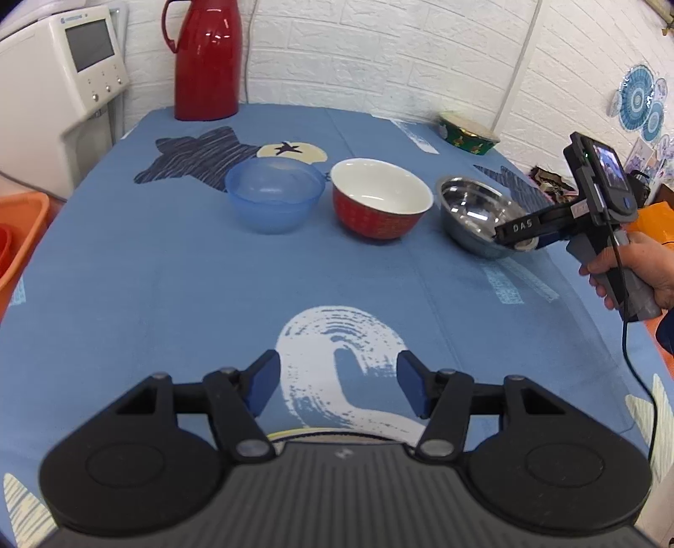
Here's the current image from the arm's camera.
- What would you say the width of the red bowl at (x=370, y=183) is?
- The red bowl at (x=370, y=183): about 3.5 inches.
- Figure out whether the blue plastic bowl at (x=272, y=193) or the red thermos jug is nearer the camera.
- The closer one is the blue plastic bowl.
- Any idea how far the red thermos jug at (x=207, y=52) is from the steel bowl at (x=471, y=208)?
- roughly 20.6 inches
